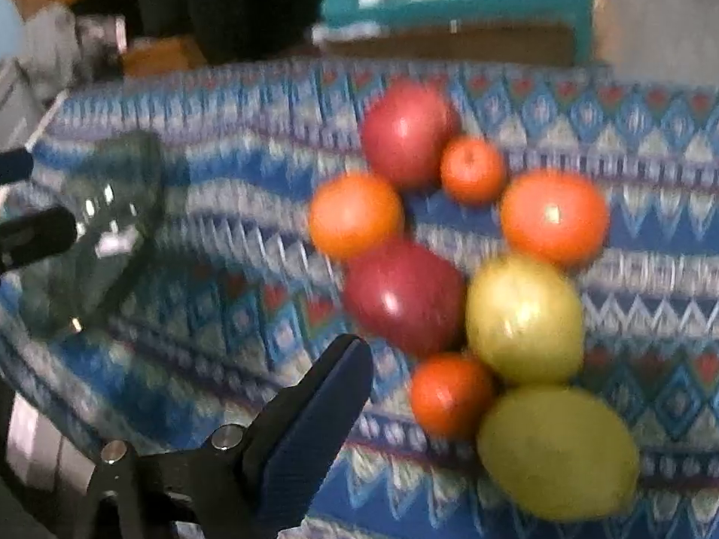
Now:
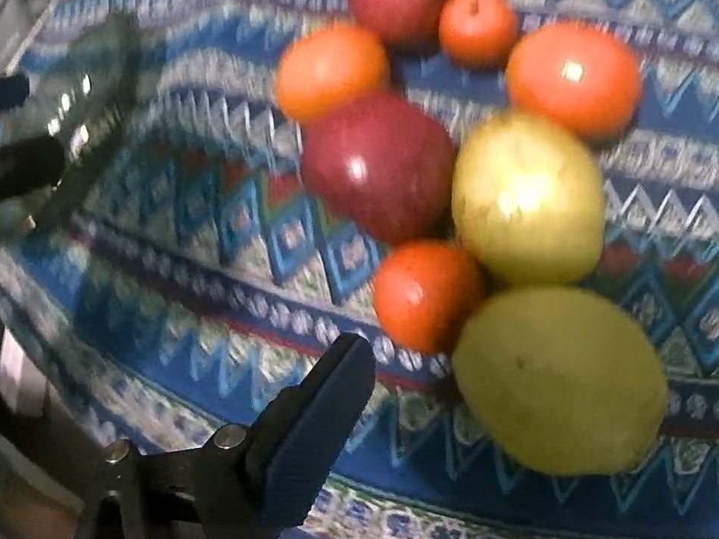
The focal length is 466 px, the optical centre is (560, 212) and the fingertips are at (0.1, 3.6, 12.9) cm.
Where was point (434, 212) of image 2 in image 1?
[453, 332]
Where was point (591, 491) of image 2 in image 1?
[589, 536]
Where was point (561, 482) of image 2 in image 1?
[564, 529]
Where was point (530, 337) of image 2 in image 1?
[533, 423]
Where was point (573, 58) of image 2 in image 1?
[552, 203]
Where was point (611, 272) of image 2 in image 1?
[593, 370]
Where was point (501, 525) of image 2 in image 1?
out of view
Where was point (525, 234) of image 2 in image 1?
[525, 348]
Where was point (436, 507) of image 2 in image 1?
out of view
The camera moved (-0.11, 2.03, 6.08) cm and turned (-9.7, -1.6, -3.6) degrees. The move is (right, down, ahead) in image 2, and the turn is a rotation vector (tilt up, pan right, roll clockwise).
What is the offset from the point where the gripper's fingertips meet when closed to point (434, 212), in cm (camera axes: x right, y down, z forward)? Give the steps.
In image 1: (453, 332)
Lens distortion: too large to triangulate
Depth ≈ 18.8 cm
Right of the camera = (x - centre x) * depth / focal length = (434 - 560) * 18.8 / 466 = -5.1 cm
Down from the camera = (y - centre y) * depth / focal length = (212 - 212) * 18.8 / 466 = 0.0 cm
Offset = (right, down, depth) - fingertips = (-5.1, 0.0, 18.8) - (0.1, 3.6, 12.9) = (-5.2, -3.6, 5.9) cm
Would closing now pinch that exact spot? no
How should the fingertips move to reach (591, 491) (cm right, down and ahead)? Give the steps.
In image 1: (589, 536)
Lens distortion: too large to triangulate
Depth ≈ 16.6 cm
Right of the camera ≈ 1.3 cm
Down from the camera ≈ 11.5 cm
Offset = (right, down, depth) - fingertips = (1.3, 11.5, 16.6) - (0.1, 3.6, 12.9) = (1.2, 7.9, 3.7) cm
Would closing now pinch that exact spot? no
